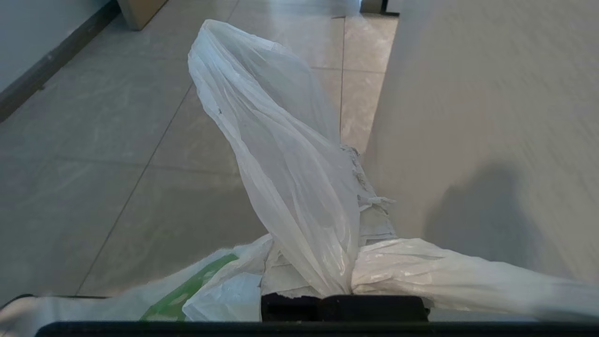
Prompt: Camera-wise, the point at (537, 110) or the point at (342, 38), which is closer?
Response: The point at (537, 110).

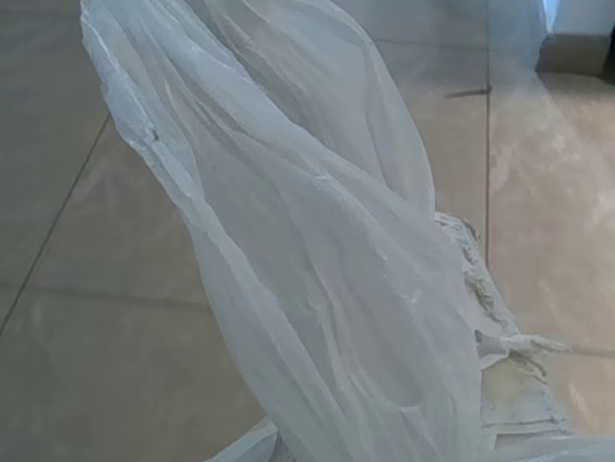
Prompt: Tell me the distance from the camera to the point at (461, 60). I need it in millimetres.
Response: Approx. 1255mm.

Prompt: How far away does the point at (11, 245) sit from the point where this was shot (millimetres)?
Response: Approx. 998mm.

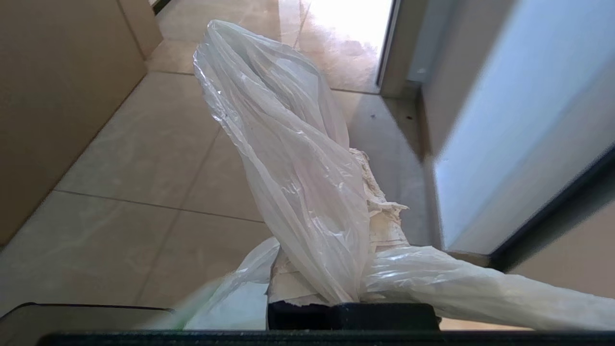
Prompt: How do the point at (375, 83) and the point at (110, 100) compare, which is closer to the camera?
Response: The point at (110, 100).

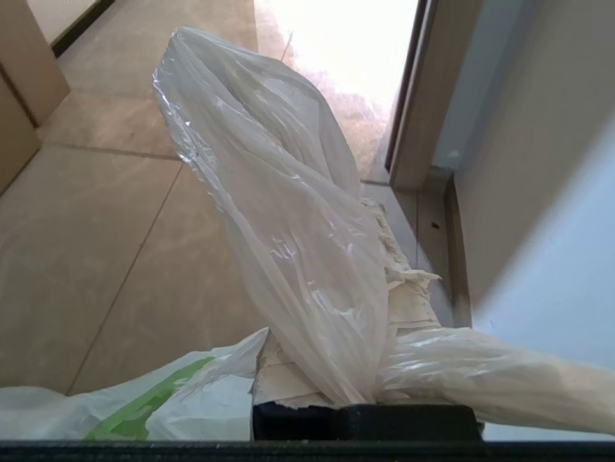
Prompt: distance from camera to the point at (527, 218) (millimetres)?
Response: Approx. 588mm.

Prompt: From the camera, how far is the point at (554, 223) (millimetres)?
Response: Approx. 511mm.

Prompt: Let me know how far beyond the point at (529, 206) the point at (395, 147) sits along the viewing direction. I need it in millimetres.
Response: Approx. 400mm.

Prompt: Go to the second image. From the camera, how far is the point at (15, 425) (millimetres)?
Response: Approx. 819mm.

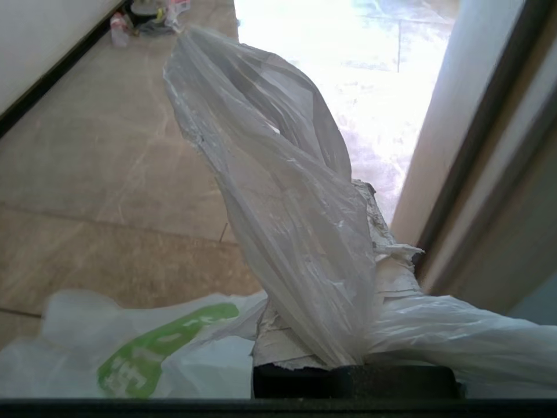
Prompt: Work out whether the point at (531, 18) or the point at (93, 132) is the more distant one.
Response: The point at (93, 132).

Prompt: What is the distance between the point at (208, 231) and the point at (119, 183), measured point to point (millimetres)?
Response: Approx. 306mm.

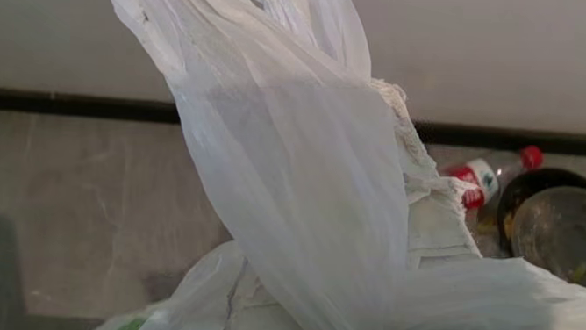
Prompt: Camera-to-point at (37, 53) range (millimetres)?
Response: Approx. 780mm.

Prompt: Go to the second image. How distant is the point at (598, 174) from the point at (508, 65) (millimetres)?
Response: Approx. 290mm.

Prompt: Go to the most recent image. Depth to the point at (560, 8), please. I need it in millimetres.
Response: Approx. 624mm.

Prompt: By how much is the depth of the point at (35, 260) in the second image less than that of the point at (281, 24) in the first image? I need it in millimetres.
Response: 586mm.

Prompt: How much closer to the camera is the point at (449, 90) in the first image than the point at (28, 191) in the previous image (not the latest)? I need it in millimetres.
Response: 752mm.

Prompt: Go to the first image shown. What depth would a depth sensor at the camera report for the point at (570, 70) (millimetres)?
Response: Approx. 141mm.

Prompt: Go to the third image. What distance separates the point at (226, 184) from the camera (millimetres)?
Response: Approx. 933mm.

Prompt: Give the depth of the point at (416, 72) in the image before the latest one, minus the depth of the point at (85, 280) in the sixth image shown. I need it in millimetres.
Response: 569mm.

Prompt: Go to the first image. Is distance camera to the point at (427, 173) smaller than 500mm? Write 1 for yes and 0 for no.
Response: 1

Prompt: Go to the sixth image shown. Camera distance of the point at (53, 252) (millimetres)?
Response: Approx. 787mm.

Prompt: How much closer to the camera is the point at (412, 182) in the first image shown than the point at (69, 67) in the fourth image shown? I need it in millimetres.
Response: 1002mm.

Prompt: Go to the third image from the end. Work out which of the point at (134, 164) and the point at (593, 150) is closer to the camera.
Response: The point at (593, 150).

